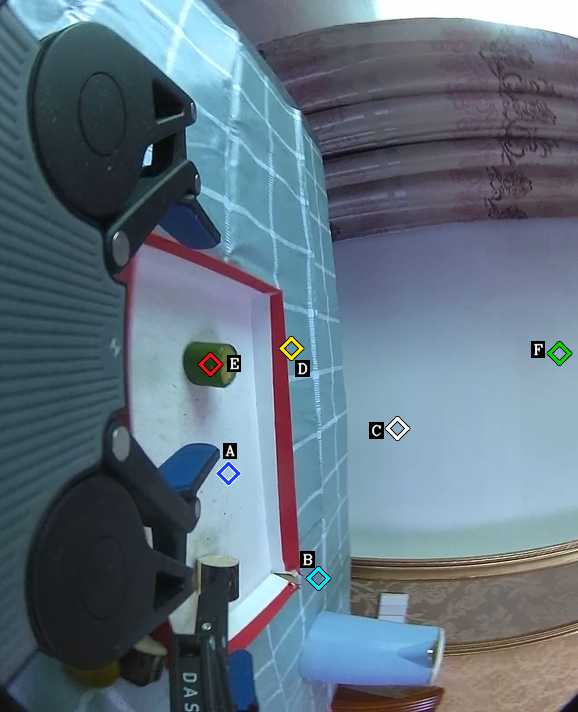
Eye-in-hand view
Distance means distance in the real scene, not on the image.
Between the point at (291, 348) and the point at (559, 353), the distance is 41 inches.
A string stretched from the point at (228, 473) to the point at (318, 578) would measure 13 inches.
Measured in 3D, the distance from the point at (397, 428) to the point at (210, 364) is 38 inches.
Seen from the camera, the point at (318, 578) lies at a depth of 18 inches.
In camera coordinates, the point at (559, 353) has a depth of 35 inches.
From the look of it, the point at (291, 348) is 16 inches from the camera.
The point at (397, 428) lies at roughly 42 inches from the camera.
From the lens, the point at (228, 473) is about 10 inches away.
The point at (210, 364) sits 9 inches from the camera.
